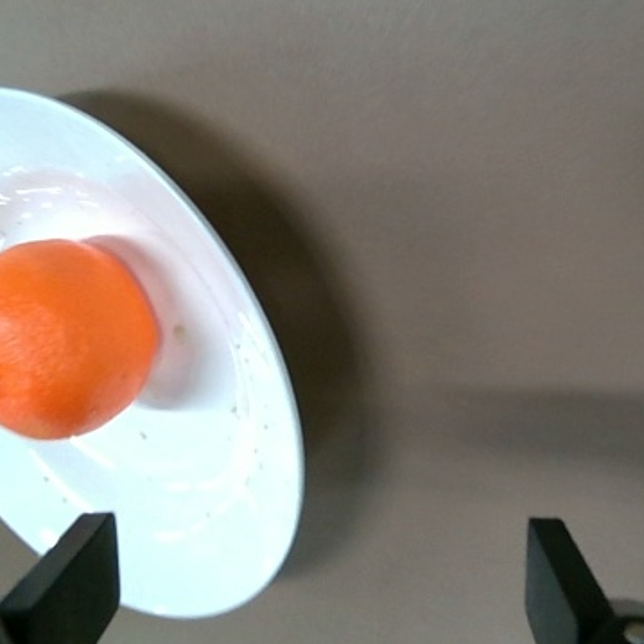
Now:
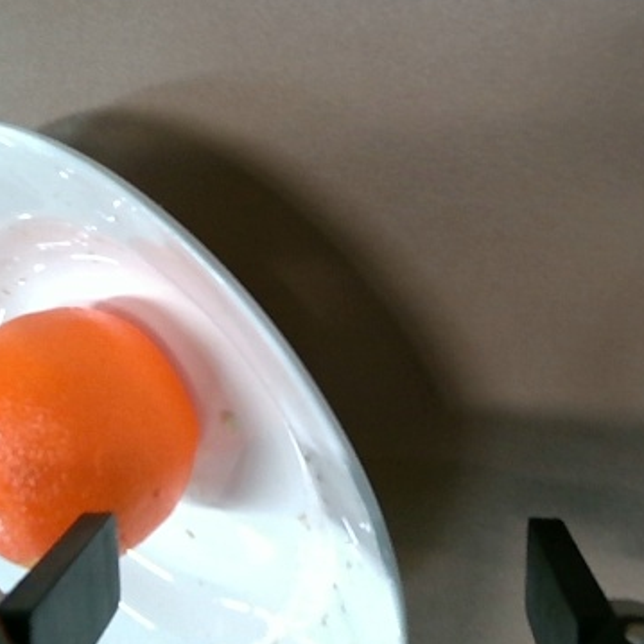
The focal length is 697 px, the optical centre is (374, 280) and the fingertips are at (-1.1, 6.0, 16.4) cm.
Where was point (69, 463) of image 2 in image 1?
[62, 346]
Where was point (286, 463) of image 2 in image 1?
[224, 367]
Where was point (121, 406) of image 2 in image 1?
[102, 309]
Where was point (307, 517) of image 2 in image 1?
[238, 409]
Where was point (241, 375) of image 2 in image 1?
[195, 297]
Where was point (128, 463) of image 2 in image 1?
[105, 351]
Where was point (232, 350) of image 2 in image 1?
[191, 276]
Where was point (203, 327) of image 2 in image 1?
[169, 259]
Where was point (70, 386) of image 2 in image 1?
[65, 291]
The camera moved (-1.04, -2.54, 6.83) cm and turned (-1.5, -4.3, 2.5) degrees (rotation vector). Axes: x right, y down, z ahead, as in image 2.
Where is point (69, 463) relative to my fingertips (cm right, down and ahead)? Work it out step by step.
In image 1: (62, 346)
Lens distortion: small
With the camera's turn undone = (62, 346) rotated by (1.5, 4.3, -2.5) degrees = (126, 338)
Shift in y = 338 - 463 = -125 px
Pixels from centre = 338 - 280 = 58 px
Depth = (focal length * move down - pixels from centre * move ahead) / shift = (697 * (-2.54) - 58 * 6.83) / (-125) = (-1770.38 - 396.14) / (-125) = -2166.52 / (-125) = 17.3 cm
Right of the camera = (x - centre x) * depth / focal length = (69 - 374) * 17.3 / 697 = -7.6 cm
Down from the camera = (y - centre y) * depth / focal length = (463 - 280) * 17.3 / 697 = 4.5 cm
From the fingertips = (right, down, depth) - fingertips = (-7.6, 4.5, 17.3) - (-1.1, 6.0, 16.4) = (-6.5, -1.5, 0.9) cm
Would the fingertips close on that exact spot? no
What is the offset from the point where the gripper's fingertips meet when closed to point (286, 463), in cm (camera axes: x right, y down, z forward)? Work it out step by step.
In image 1: (224, 367)
Lens distortion: small
With the camera's turn undone = (224, 367) rotated by (1.5, 4.3, -2.5) degrees = (282, 353)
Shift in y = 353 - 463 = -110 px
Pixels from centre = 353 - 280 = 73 px
Depth = (focal length * move down - pixels from centre * move ahead) / shift = (697 * (-2.54) - 73 * 6.83) / (-110) = (-1770.38 - 498.59) / (-110) = -2268.97 / (-110) = 20.6 cm
Right of the camera = (x - centre x) * depth / focal length = (286 - 374) * 20.6 / 697 = -2.6 cm
Down from the camera = (y - centre y) * depth / focal length = (463 - 280) * 20.6 / 697 = 5.4 cm
From the fingertips = (right, down, depth) - fingertips = (-2.6, 5.4, 20.6) - (-1.1, 6.0, 16.4) = (-1.5, -0.6, 4.2) cm
Would the fingertips close on that exact spot? no
